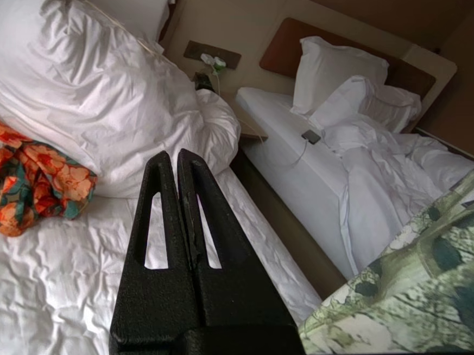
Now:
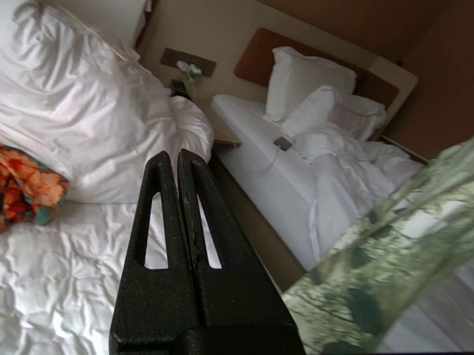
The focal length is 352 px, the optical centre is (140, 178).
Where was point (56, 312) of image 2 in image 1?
[86, 307]
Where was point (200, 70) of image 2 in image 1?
[224, 63]
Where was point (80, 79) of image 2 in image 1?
[107, 73]
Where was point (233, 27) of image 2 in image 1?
[258, 17]
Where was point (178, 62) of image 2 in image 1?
[203, 55]
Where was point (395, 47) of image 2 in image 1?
[432, 34]
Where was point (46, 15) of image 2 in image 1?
[73, 9]
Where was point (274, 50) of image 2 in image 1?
[302, 40]
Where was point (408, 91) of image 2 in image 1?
[446, 80]
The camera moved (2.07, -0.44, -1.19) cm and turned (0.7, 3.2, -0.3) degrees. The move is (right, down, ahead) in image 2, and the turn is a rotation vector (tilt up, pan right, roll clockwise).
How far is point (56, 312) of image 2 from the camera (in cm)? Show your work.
Same point in image 1: (86, 307)
Lens distortion: small
Without the rotation = (86, 307) rotated by (-0.7, -3.2, 0.3) degrees = (65, 313)
Disparity in x = 65 - 56 = 9 px, too small to triangulate
Estimated depth ≈ 67.0 cm
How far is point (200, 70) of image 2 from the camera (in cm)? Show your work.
Same point in image 1: (224, 63)
Lens distortion: small
Without the rotation = (224, 63) rotated by (-0.7, -3.2, 0.3) degrees = (204, 69)
Disparity in x = 204 - 200 = 4 px, too small to triangulate
Estimated depth ≈ 193.4 cm
